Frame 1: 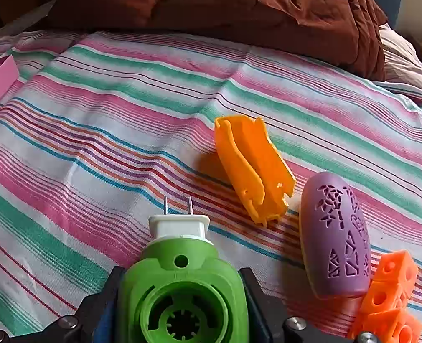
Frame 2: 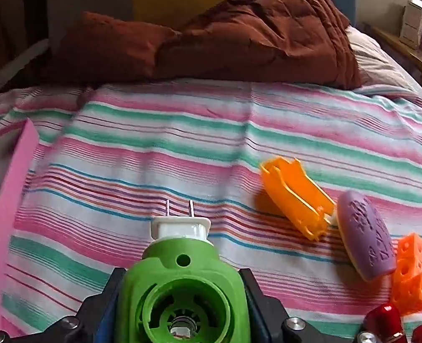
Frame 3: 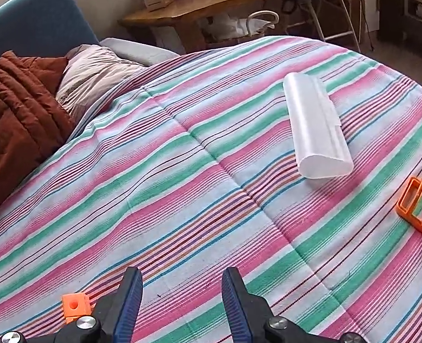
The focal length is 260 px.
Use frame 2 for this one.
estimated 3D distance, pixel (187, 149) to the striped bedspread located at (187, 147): 0.2 centimetres
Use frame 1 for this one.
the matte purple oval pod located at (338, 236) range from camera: 11.2 centimetres
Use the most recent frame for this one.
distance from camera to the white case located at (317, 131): 22.8 centimetres
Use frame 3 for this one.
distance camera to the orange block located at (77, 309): 16.1 centimetres
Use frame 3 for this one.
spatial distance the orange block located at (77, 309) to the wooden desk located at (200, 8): 81.5 centimetres
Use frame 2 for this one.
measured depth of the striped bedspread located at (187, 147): 24.1 centimetres
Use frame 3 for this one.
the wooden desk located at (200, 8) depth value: 68.4 centimetres
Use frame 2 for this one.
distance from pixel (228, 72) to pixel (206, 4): 56.2 centimetres
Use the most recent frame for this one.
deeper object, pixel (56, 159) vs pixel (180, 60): pixel (180, 60)
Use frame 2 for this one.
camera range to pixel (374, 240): 14.9 centimetres
